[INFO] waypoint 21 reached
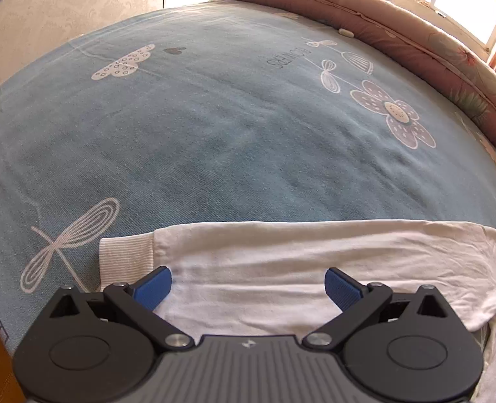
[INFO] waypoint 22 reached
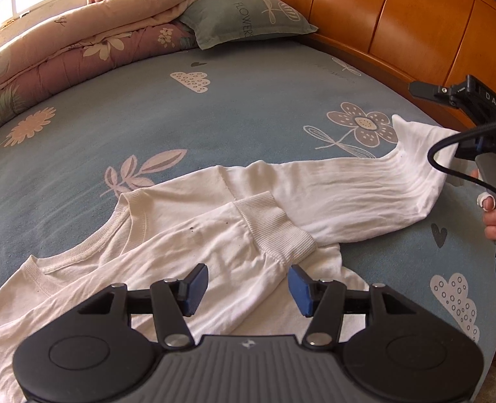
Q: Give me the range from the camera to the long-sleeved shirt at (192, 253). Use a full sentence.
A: The long-sleeved shirt at (192, 253) lies at roughly 214 mm from the camera.
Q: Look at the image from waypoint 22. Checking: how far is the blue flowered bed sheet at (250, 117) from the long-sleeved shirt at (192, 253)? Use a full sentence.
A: A string stretched from the blue flowered bed sheet at (250, 117) to the long-sleeved shirt at (192, 253) would measure 253 mm.
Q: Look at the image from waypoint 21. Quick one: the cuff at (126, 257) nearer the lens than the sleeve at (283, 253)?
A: Yes
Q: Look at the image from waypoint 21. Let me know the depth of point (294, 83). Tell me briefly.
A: The camera depth at point (294, 83) is 313 mm.
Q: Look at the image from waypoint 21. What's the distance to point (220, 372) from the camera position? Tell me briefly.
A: The camera sees point (220, 372) at a depth of 44 mm.
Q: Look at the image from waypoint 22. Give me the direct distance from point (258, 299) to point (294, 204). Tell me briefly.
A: Point (258, 299) and point (294, 204) are 118 mm apart.
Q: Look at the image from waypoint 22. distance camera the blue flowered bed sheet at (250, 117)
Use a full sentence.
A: The estimated depth of the blue flowered bed sheet at (250, 117) from the camera is 377 mm.
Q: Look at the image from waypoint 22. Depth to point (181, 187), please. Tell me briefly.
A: Point (181, 187) has a depth from the camera of 264 mm.
